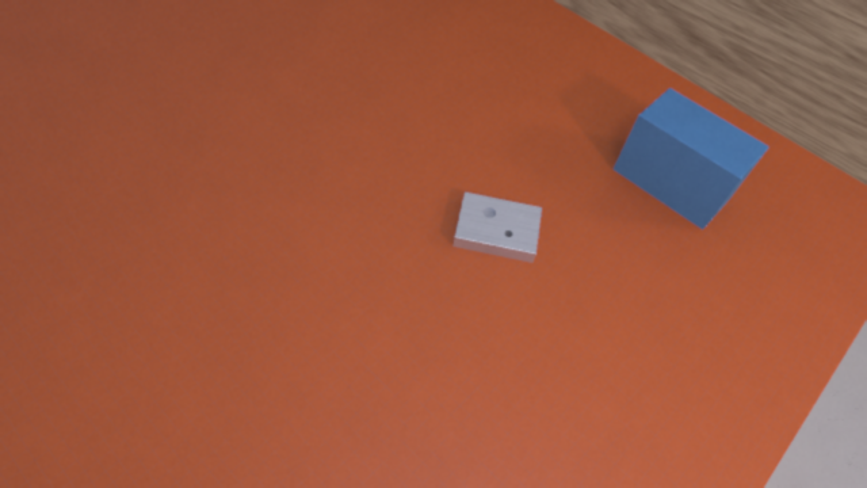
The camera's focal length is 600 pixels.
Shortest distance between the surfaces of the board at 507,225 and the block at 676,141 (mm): 92
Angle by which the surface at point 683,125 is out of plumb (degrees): 90
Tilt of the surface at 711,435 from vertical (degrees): 90
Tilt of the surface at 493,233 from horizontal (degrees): 0
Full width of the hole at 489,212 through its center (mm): 11
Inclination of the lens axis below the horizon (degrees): 55
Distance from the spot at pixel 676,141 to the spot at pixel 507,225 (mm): 148
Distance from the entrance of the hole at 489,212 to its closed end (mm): 5
